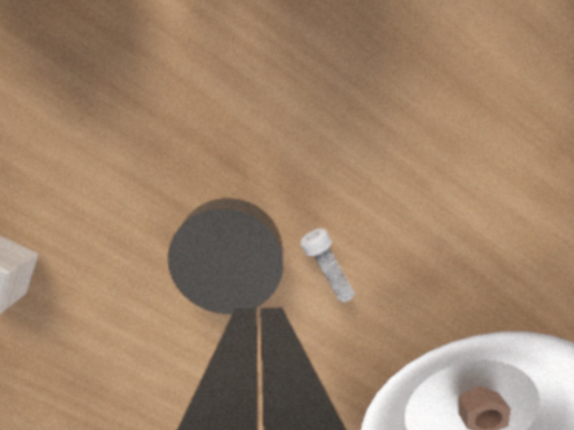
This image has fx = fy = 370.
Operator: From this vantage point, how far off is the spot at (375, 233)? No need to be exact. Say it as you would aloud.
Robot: Two hundred eight millimetres.
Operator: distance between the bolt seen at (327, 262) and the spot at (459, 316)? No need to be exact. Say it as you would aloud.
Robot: Ninety-three millimetres.
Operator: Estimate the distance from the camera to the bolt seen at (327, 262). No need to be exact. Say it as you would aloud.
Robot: One hundred ninety-nine millimetres.
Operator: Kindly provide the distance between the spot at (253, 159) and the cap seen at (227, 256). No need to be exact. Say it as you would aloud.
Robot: Fifty-two millimetres.
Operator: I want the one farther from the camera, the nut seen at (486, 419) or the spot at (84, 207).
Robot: The nut seen at (486, 419).
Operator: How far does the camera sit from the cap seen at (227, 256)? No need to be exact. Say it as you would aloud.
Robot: One hundred eighty-six millimetres.
